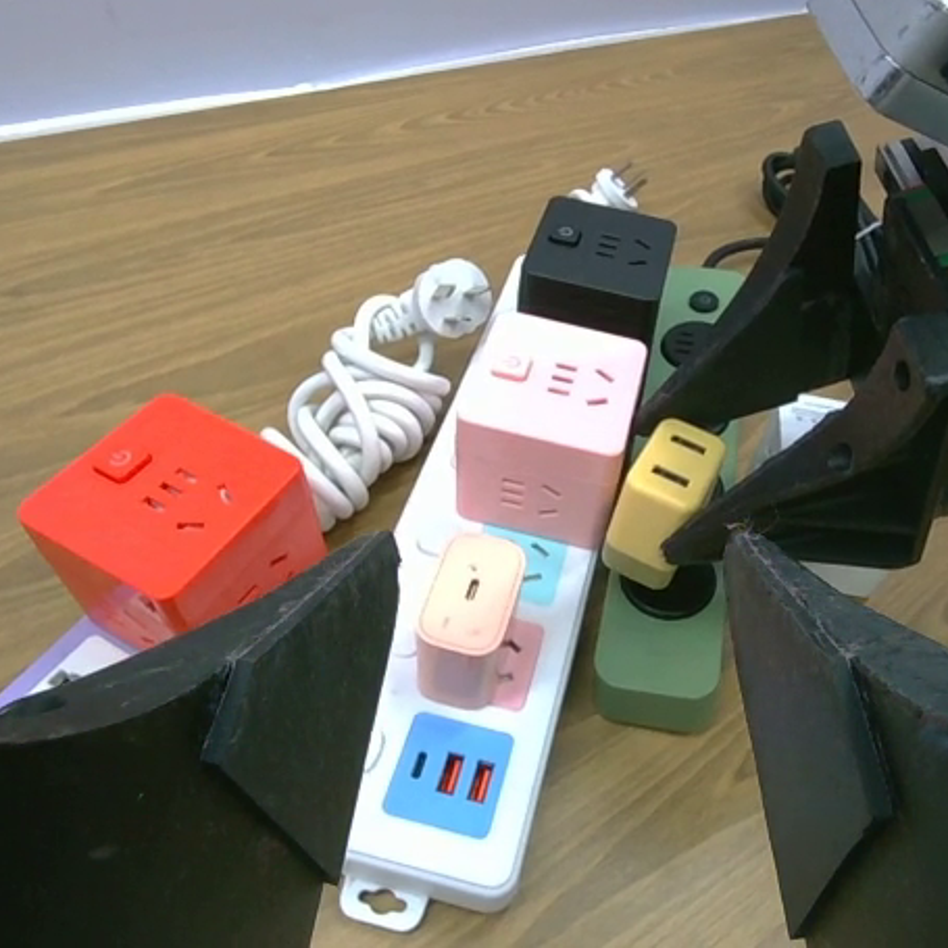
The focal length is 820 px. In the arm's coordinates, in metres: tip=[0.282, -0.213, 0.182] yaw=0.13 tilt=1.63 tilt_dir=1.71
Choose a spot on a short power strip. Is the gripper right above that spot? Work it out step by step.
Short power strip: at (451, 786)
Going straight down, the gripper lands at: (518, 816)
Error right in the picture: about -0.022 m
Error up in the picture: about 0.008 m
Picture right, in the arm's axes = (cos(yaw), sin(yaw)) = (cos(0.13), sin(0.13)) = (0.992, 0.130)
Picture up, in the arm's axes = (-sin(yaw), cos(yaw)) = (-0.130, 0.992)
Move = error right * picture right + error up * picture up = -0.022 * (0.992, 0.130) + 0.008 * (-0.130, 0.992) = (-0.023, 0.005) m
New position = tip + move = (0.282, -0.213) + (-0.023, 0.005) = (0.259, -0.208) m
Length of the move = sqrt((-0.023)^2 + 0.005^2) = 0.024 m
Lined up (within 0.02 m)? 0.024 >= 0.02, so no
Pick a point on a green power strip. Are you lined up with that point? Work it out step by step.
Green power strip: at (659, 661)
Going straight down, the gripper lands at: (518, 816)
Error right in the picture: about 0.047 m
Error up in the picture: about 0.055 m
Picture right, in the arm's axes = (cos(yaw), sin(yaw)) = (cos(0.13), sin(0.13)) = (0.992, 0.130)
Picture up, in the arm's axes = (-sin(yaw), cos(yaw)) = (-0.130, 0.992)
Move = error right * picture right + error up * picture up = 0.047 * (0.992, 0.130) + 0.055 * (-0.130, 0.992) = (0.039, 0.061) m
New position = tip + move = (0.282, -0.213) + (0.039, 0.061) = (0.321, -0.152) m
Length of the move = sqrt(0.039^2 + 0.061^2) = 0.072 m
Lined up (within 0.02 m)? 0.072 >= 0.02, so no
